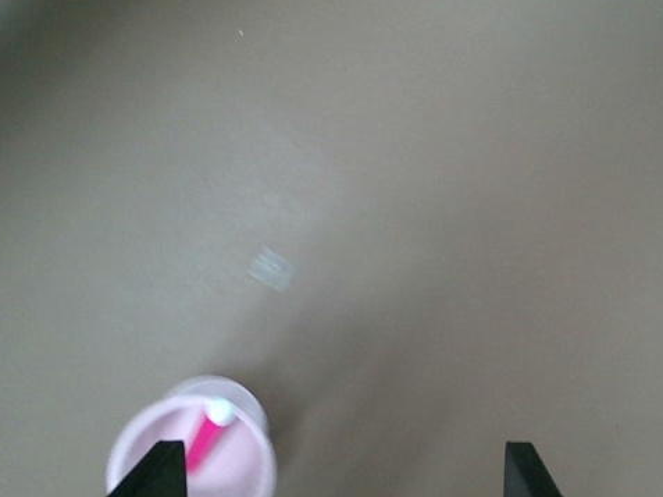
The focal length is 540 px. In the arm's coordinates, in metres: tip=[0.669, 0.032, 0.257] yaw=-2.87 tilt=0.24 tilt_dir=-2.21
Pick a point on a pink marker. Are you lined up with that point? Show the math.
Pink marker: pixel (218, 415)
Where the gripper would land: (306, 348)
Gap right in the image ≈ -0.056 m
Gap up in the image ≈ -0.025 m
Image right, in the arm's axes = (cos(yaw), sin(yaw)) = (cos(-2.87), sin(-2.87)) = (-0.963, -0.268)
Image up, in the arm's axes = (-sin(yaw), cos(yaw)) = (0.268, -0.963)
Move = gap right × image right + gap up × image up = -0.056 × (-0.963, -0.268) + (-0.025) × (0.268, -0.963) = (0.047, 0.039) m
Target = tip + move = (0.669, 0.032) + (0.047, 0.039) = (0.716, 0.071) m
Length of the move = √(0.047² + 0.039²) = 0.061 m
Lined up (within 0.02 m)? 0.061 ≥ 0.02, so no
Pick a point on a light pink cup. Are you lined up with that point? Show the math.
Light pink cup: pixel (231, 489)
Where the gripper would land: (306, 348)
Gap right in the image ≈ -0.055 m
Gap up in the image ≈ -0.093 m
Image right, in the arm's axes = (cos(yaw), sin(yaw)) = (cos(-2.87), sin(-2.87)) = (-0.963, -0.268)
Image up, in the arm's axes = (-sin(yaw), cos(yaw)) = (0.268, -0.963)
Move = gap right × image right + gap up × image up = -0.055 × (-0.963, -0.268) + (-0.093) × (0.268, -0.963) = (0.028, 0.104) m
Target = tip + move = (0.669, 0.032) + (0.028, 0.104) = (0.697, 0.136) m
Length of the move = √(0.028² + 0.104²) = 0.108 m
Lined up (within 0.02 m)? 0.108 ≥ 0.02, so no
